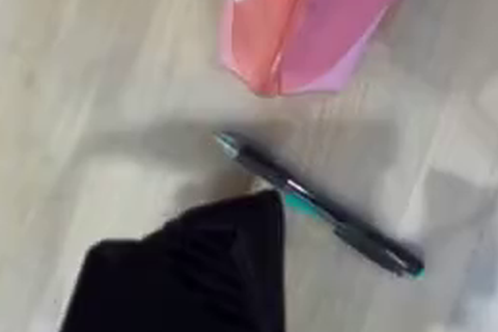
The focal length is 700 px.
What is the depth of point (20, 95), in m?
0.42
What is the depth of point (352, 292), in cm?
41.6
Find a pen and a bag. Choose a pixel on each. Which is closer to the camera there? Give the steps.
Pen: pixel (359, 236), depth ~ 40.9 cm
Bag: pixel (309, 0), depth ~ 33.6 cm
Depths: 33.6 < 40.9
Answer: bag
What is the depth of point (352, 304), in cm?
41.6
